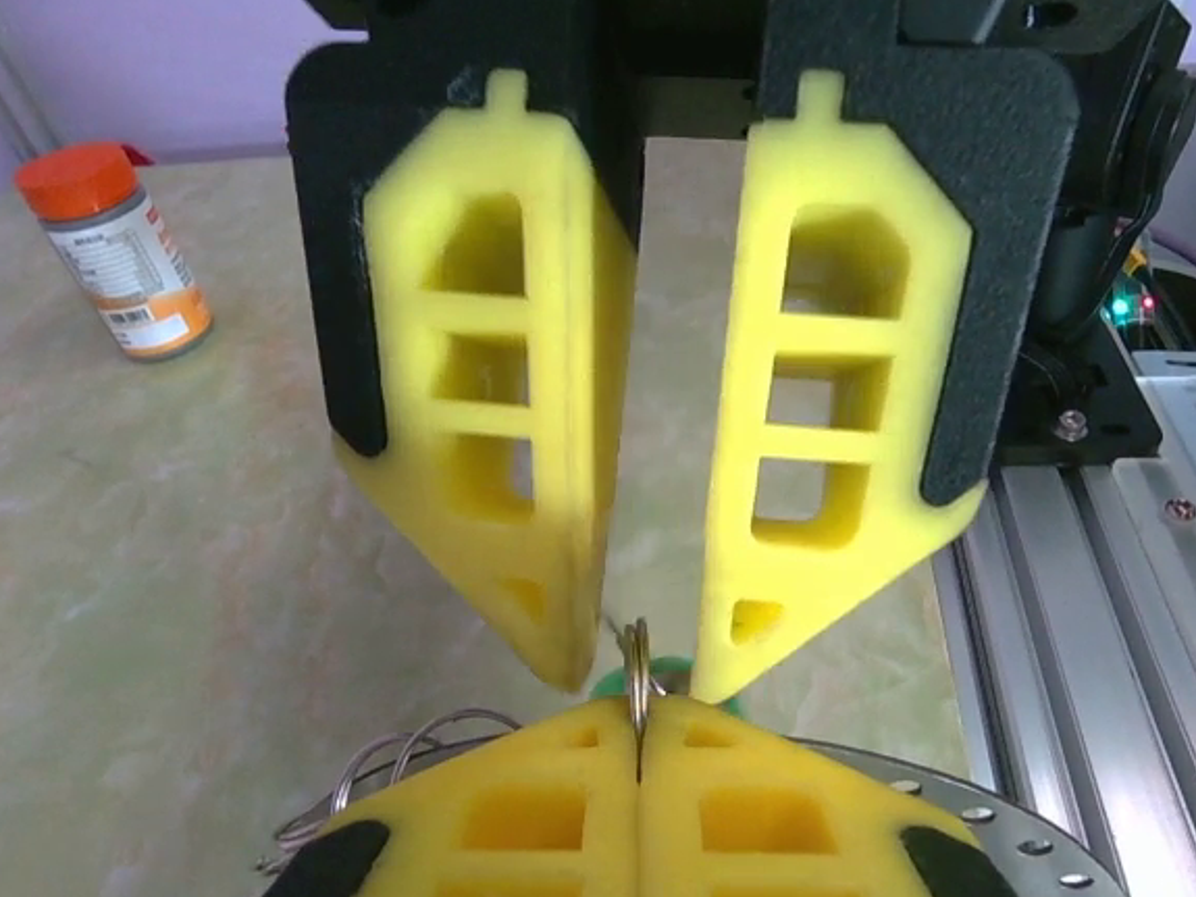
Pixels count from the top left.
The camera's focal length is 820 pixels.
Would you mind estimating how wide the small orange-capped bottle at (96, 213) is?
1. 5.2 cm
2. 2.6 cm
1. 5.2 cm
